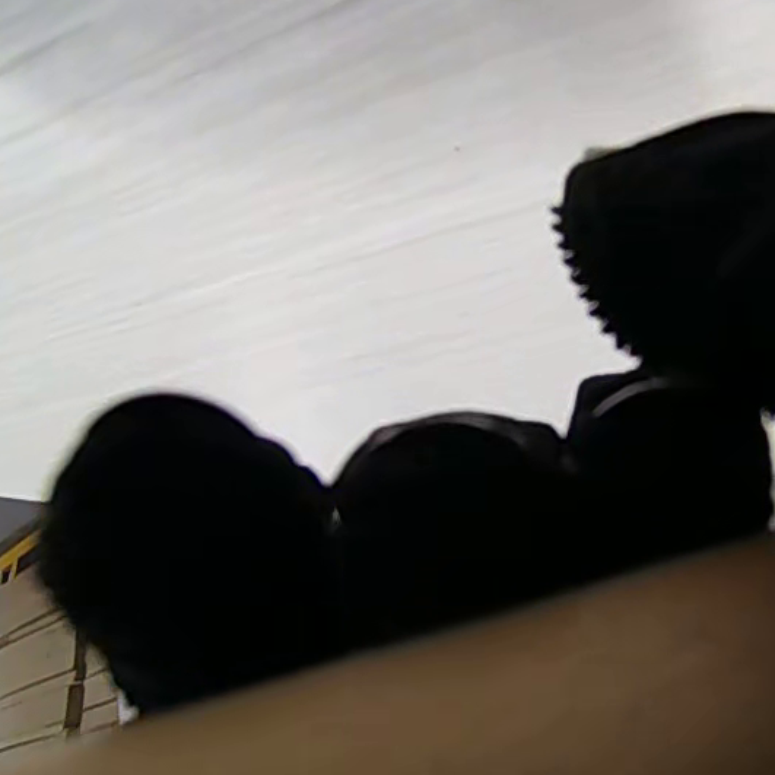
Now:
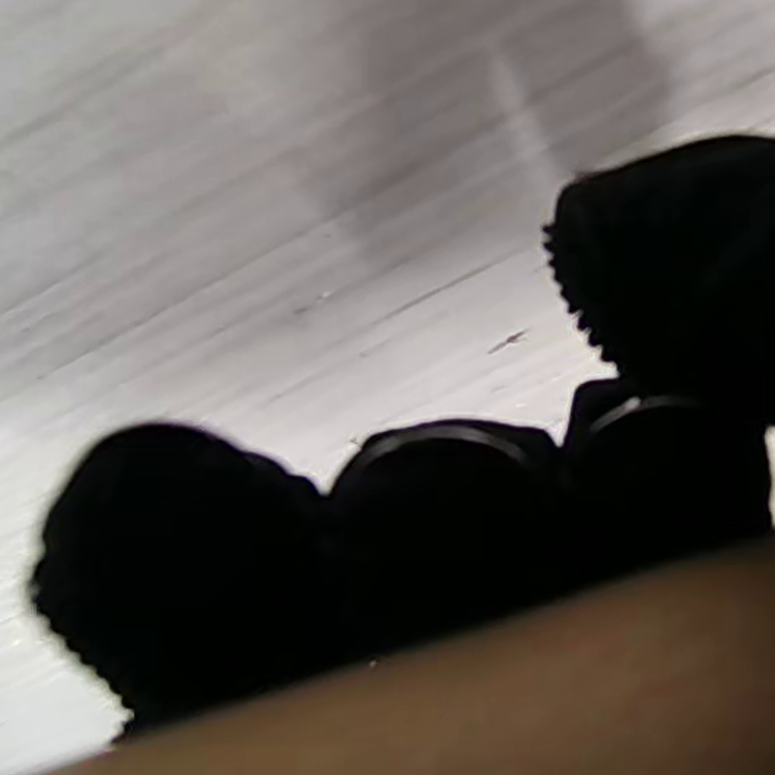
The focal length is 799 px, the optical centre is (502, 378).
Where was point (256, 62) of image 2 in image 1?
out of view
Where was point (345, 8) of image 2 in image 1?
out of view
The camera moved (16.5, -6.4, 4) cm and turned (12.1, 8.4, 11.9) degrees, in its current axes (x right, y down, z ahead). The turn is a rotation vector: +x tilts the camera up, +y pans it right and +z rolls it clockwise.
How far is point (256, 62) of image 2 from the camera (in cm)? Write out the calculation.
Match in image 1: out of view, so can't triangulate
Depth by eye ≈ 9.1 cm
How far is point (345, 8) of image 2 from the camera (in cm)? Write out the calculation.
Match in image 1: out of view, so can't triangulate
Depth by eye ≈ 8.9 cm
